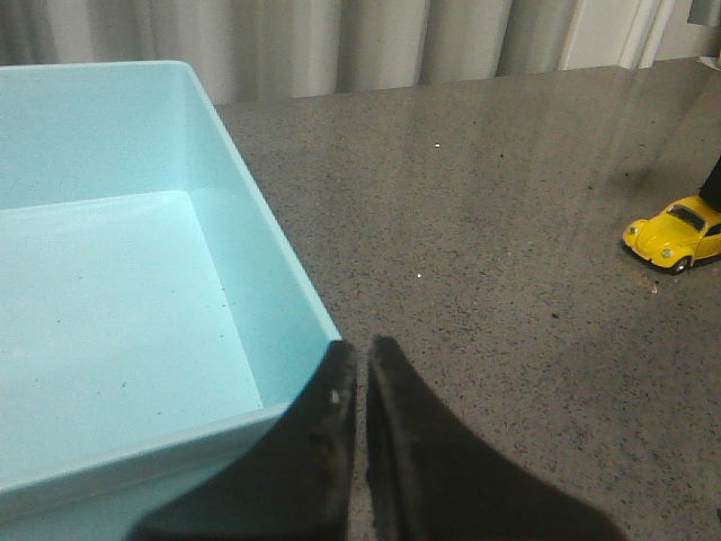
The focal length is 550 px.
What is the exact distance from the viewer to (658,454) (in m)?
0.290

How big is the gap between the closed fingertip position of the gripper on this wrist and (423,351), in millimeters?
220

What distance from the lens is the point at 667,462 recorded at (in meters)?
0.287

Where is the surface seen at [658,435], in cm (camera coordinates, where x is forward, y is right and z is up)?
(30.0, 15.9, -10.0)

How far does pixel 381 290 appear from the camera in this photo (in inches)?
14.71

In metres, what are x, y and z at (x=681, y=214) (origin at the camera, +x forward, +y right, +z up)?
(0.430, 0.245, 0.026)

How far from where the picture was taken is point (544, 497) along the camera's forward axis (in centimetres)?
6.1

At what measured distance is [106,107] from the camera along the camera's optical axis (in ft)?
1.200

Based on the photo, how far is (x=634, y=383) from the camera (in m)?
0.330

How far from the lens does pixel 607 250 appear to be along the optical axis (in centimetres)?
45.2

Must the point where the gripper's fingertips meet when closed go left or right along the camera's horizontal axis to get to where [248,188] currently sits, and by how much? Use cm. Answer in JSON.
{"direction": "left", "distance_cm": 5.2}

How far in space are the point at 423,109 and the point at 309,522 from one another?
65.2 cm

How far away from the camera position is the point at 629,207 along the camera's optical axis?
519mm

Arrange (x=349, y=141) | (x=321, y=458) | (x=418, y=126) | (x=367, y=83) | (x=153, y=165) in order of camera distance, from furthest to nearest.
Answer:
(x=367, y=83)
(x=418, y=126)
(x=349, y=141)
(x=153, y=165)
(x=321, y=458)

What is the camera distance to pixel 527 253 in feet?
1.428

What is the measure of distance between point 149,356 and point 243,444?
0.521 ft

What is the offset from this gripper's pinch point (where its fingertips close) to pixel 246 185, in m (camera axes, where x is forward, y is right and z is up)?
(0.143, -0.053, 0.062)

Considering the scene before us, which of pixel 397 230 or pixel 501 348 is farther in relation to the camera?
pixel 397 230

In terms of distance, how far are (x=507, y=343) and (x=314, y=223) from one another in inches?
6.80

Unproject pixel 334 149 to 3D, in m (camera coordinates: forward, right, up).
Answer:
(0.549, -0.027, 0.098)

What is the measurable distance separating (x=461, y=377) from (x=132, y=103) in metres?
0.275

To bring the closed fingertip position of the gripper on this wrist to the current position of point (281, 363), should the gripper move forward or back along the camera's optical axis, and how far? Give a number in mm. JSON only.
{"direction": "forward", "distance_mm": 123}

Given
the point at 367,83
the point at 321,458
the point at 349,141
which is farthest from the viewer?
the point at 367,83

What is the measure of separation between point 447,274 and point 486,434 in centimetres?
13.6

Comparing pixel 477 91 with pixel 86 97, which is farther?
pixel 477 91

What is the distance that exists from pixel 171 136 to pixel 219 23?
21.7cm

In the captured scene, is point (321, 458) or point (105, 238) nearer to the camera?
point (321, 458)
